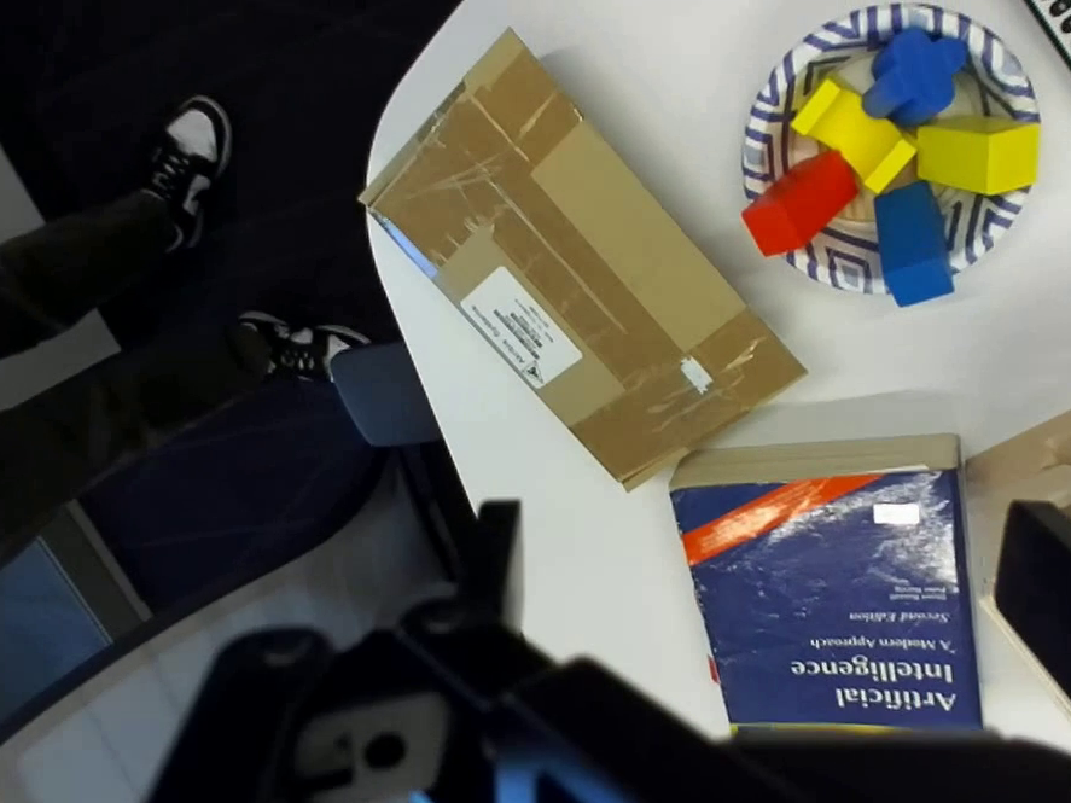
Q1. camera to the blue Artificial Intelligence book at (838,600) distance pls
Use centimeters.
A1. Roughly 62.1cm

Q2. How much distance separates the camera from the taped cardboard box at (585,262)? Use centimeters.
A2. Roughly 52.8cm

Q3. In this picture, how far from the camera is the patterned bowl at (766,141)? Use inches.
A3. Roughly 19.2in

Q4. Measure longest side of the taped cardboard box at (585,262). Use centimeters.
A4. Roughly 25.6cm

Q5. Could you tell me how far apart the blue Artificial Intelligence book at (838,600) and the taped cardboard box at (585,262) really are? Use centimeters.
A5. Roughly 29.7cm

